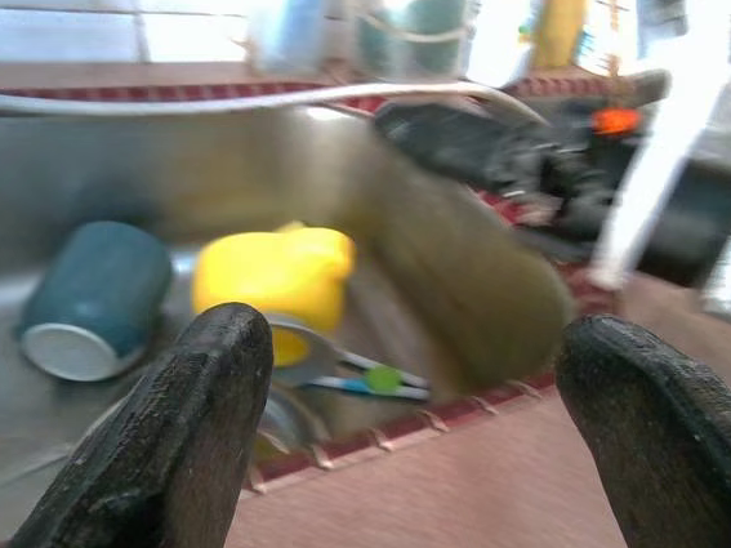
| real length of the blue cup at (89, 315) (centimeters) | 11.1 |
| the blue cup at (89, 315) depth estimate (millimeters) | 322 |
